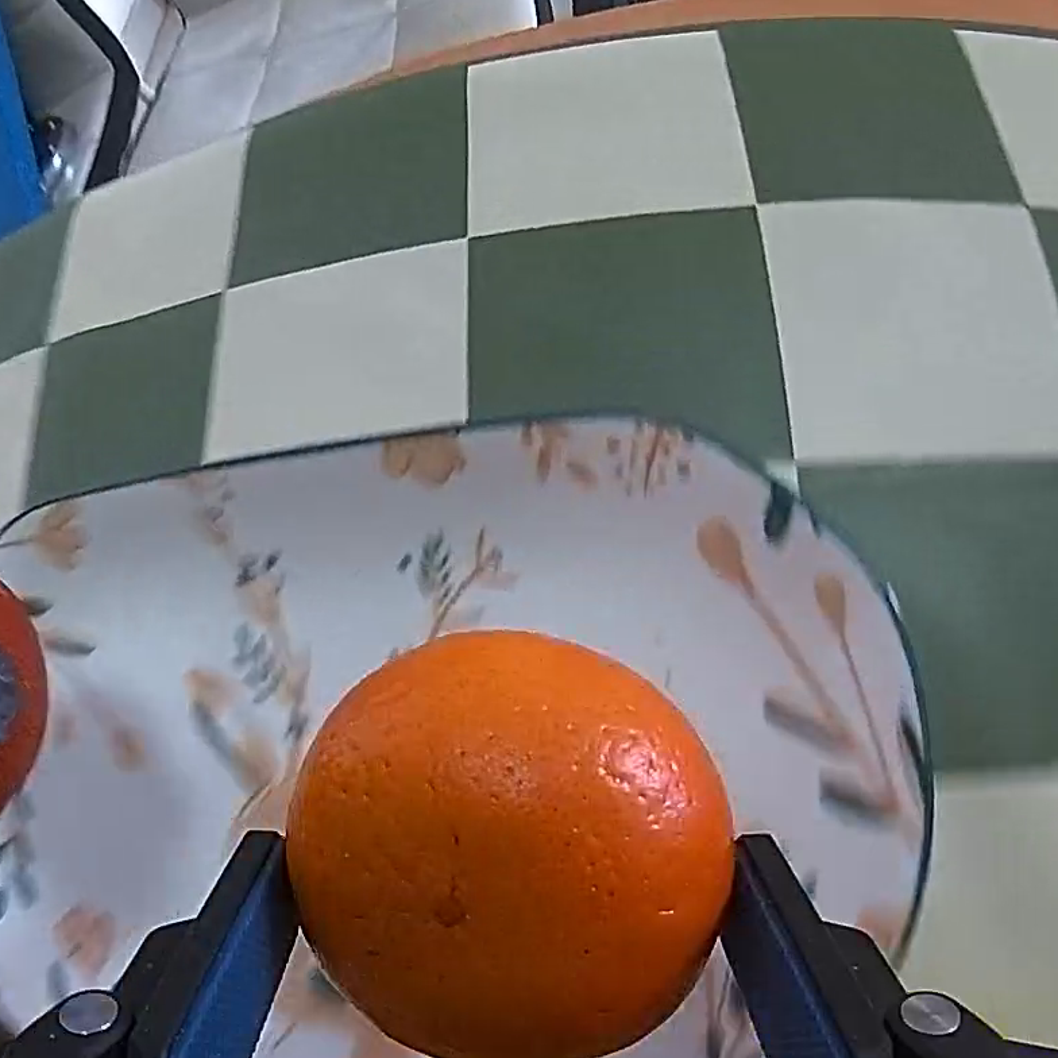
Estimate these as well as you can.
Since the orange fruit at (x=508, y=822) won't move, the oval floral plate at (x=208, y=609) must go to the right in the image to meet it.
With the oval floral plate at (x=208, y=609) as reference, camera depth of the orange fruit at (x=508, y=822): closer.
In image terms, the vertical direction the oval floral plate at (x=208, y=609) must move to reach the orange fruit at (x=508, y=822) is down.
